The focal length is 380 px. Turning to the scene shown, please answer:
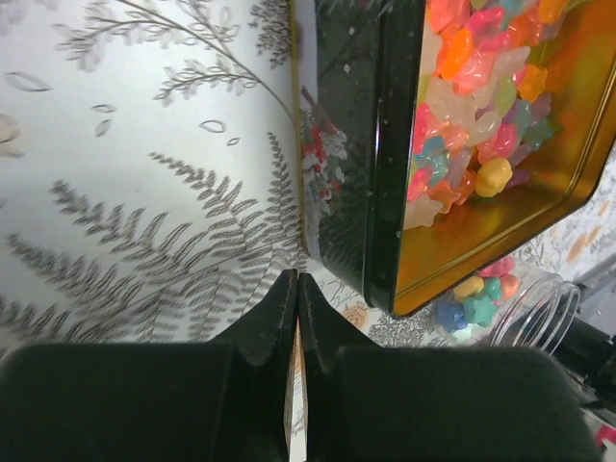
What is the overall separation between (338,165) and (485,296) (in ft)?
0.607

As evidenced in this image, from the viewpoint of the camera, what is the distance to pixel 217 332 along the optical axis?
0.167m

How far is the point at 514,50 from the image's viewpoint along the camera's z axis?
0.599 feet

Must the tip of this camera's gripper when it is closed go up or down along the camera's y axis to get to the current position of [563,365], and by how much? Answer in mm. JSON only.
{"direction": "down", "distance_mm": 142}

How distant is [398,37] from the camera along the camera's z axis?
0.095 meters

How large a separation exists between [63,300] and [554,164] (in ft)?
0.851

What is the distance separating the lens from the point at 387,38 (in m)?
0.097

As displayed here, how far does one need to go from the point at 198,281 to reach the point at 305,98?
81 millimetres

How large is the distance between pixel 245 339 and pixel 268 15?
0.336ft

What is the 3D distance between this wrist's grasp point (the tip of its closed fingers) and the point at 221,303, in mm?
37

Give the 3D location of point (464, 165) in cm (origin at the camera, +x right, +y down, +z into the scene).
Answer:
(8.8, -3.7, 20.1)

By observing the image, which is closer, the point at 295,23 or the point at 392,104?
the point at 392,104

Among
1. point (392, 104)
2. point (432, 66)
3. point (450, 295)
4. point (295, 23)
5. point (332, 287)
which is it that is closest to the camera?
point (392, 104)

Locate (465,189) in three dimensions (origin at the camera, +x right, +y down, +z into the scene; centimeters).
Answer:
(9.4, -2.6, 21.3)

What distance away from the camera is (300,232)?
17.1cm

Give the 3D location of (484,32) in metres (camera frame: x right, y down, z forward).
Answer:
(0.080, -0.088, 0.162)

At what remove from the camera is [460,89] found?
0.172m

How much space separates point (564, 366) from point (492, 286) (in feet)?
0.955

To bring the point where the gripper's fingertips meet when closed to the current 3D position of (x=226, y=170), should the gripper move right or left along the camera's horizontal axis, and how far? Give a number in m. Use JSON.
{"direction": "left", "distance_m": 0.025}

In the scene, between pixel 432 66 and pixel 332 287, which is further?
pixel 332 287

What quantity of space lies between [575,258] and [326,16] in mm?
479

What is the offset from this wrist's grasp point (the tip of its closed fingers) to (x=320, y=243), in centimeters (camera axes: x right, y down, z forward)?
(1.0, -1.4, 0.9)

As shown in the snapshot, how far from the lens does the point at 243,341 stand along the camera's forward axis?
3.18 inches

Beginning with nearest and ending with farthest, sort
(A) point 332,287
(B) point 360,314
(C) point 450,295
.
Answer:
(A) point 332,287 < (B) point 360,314 < (C) point 450,295

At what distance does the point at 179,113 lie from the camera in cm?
11.9

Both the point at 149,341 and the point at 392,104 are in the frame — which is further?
the point at 149,341

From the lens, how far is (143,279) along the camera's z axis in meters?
0.136
